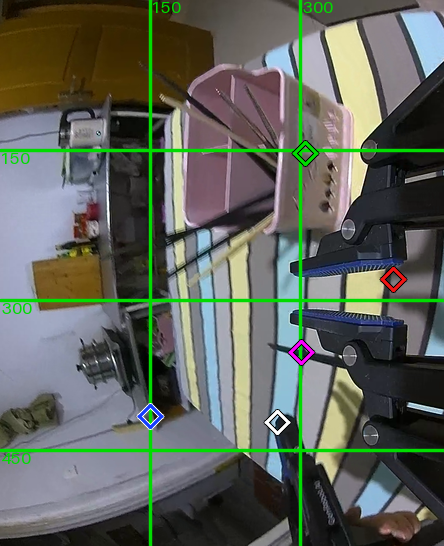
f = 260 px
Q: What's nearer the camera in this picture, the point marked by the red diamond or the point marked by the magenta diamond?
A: Comparing the point marked by the red diamond with the point marked by the magenta diamond, the nearer to the camera is the point marked by the red diamond.
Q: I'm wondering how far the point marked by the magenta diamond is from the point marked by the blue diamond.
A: The Euclidean distance from the point marked by the blue diamond to the point marked by the magenta diamond measures 131.0 cm.
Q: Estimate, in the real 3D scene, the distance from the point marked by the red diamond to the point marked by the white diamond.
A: As the crow flies, the point marked by the red diamond to the point marked by the white diamond is 17.5 cm.
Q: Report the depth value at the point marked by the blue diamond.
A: The point marked by the blue diamond lies at roughly 130.0 cm from the camera.
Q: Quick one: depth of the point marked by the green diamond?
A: From where the picture was taken, the point marked by the green diamond is about 19.6 cm away.
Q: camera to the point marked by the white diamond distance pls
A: Measured from the camera, the point marked by the white diamond is 19.6 cm away.
